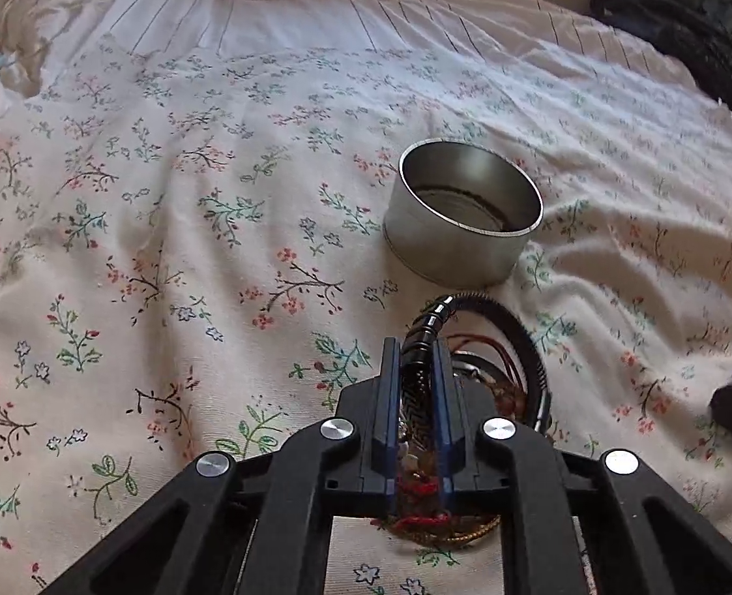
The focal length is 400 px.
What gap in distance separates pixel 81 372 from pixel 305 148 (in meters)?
0.23

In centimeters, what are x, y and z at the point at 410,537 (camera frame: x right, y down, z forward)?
(1.6, 10.1, 14.6)

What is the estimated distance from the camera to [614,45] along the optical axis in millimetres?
610

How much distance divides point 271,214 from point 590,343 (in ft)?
0.72

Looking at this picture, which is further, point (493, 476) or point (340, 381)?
point (340, 381)

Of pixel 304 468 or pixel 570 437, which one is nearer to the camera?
pixel 304 468

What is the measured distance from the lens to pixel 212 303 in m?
0.21

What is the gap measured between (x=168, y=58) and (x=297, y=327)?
48.3 centimetres

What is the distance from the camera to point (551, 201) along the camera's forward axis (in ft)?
0.95

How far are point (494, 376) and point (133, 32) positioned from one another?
0.67m

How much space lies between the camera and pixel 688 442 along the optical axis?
0.16 meters

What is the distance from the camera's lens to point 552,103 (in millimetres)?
410

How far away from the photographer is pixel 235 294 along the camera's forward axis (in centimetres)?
21.9

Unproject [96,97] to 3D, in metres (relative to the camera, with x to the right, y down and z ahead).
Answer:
(-0.346, -0.230, 0.371)

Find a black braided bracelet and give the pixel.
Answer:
[420,391]

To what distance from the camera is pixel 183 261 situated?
8.54 inches

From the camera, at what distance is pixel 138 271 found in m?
0.24

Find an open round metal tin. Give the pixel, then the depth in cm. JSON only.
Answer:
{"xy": [450, 252], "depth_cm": 22.8}

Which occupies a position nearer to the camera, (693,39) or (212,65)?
(212,65)
